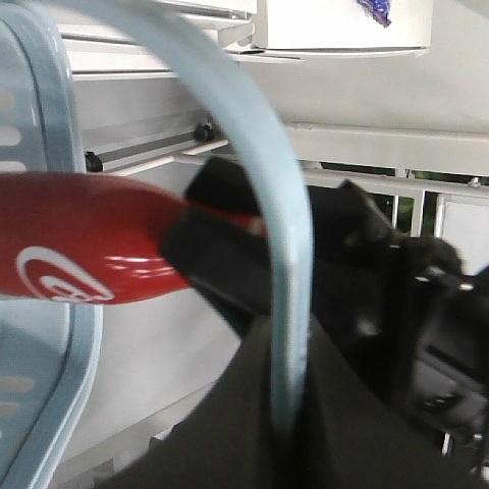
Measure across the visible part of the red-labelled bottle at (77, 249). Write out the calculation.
Actual size: about 4.7 cm
Opposite edges: (77, 174), (77, 302)
Size in pixels = 302 - 174 = 128 px
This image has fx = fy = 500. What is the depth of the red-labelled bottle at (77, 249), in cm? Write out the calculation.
Depth = focal length * actual size / size in pixels = 500 * 4.7 / 128 = 18.4 cm
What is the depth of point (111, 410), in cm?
144.4
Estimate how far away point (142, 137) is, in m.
1.376
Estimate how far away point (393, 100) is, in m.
1.456
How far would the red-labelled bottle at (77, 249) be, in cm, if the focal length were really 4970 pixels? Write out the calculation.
Depth = focal length * actual size / size in pixels = 4970 * 4.7 / 128 = 182.5 cm
